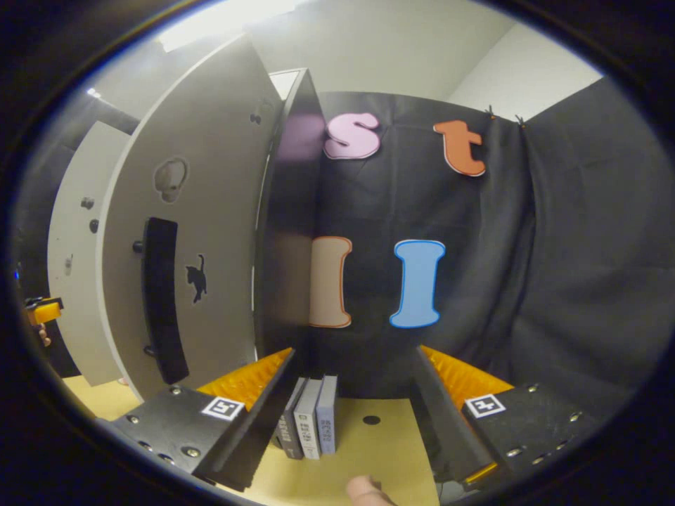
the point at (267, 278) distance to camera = 369 mm.
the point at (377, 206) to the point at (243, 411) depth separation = 604 mm.
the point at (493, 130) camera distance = 608 mm.
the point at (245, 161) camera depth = 297 mm.
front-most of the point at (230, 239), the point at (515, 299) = The point at (230, 239).
